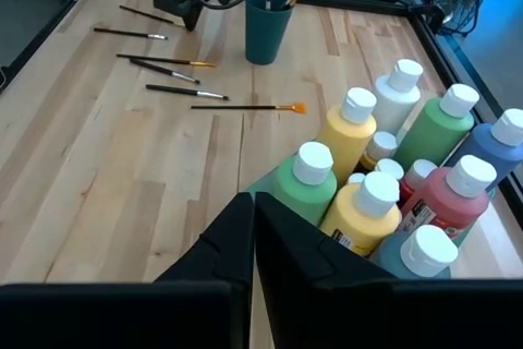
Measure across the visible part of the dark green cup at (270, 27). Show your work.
Physical size ≈ 6.6 cm
Endpoints: (245, 27), (286, 27)
Size in the image = 286 - 245 = 41 px
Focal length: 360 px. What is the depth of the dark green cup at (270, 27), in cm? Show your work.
Distance = focal length × physical size / size in the image = 360 × 6.6 / 41 = 58.0 cm
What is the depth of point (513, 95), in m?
2.141
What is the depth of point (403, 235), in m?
0.253
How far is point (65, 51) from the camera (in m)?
0.603
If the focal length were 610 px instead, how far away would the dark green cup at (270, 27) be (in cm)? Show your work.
Distance = focal length × physical size / size in the image = 610 × 6.6 / 41 = 98.2 cm
